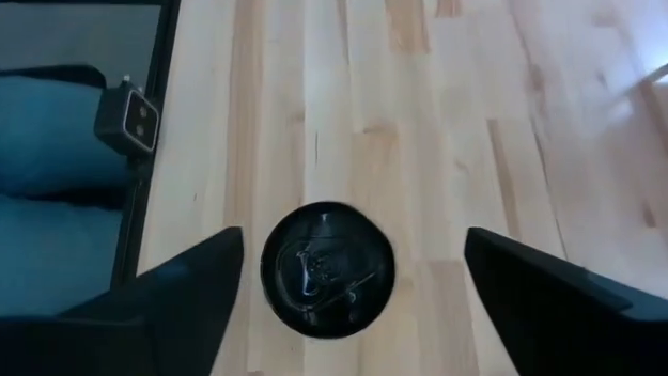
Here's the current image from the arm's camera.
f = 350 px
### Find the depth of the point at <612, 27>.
381 mm

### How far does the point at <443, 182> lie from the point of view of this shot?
319 mm

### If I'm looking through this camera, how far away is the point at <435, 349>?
273 mm

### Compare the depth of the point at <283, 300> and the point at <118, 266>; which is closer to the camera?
the point at <283, 300>

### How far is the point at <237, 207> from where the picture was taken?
309 mm

